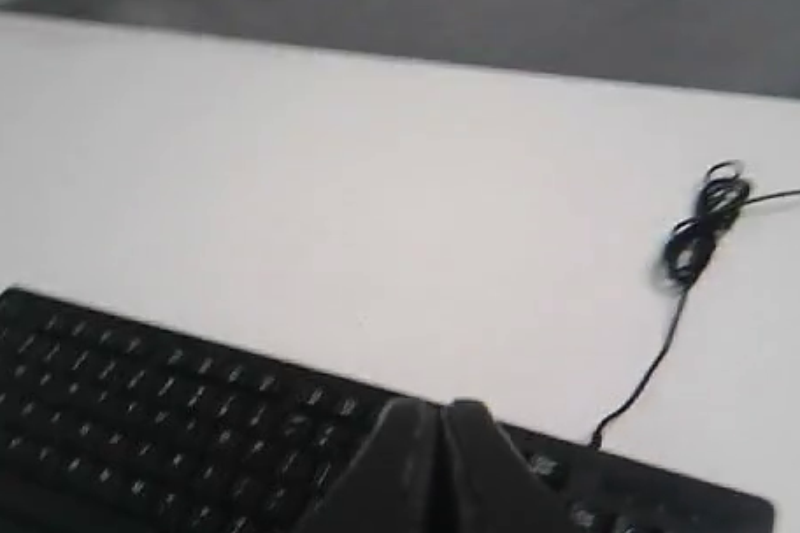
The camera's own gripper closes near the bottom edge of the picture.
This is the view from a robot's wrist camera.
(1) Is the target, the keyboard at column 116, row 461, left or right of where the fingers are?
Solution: Left.
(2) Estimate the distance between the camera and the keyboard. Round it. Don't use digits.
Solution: Forty-one centimetres.
